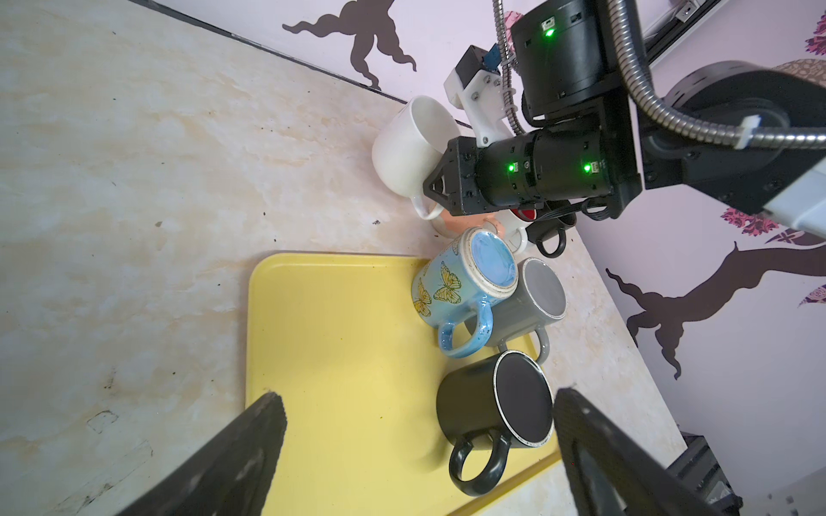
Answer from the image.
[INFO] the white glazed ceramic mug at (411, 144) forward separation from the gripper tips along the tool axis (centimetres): 27.2
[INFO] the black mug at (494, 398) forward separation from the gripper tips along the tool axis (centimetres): 11.4
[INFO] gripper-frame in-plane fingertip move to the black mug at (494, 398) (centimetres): right: 7.2 and down: 14.6
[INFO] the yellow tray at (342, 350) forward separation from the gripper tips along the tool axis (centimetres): 16.7
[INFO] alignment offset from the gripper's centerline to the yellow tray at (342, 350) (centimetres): left: 7.7 and down: 14.2
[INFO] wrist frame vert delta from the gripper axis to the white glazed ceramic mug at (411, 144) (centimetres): up: 3.9
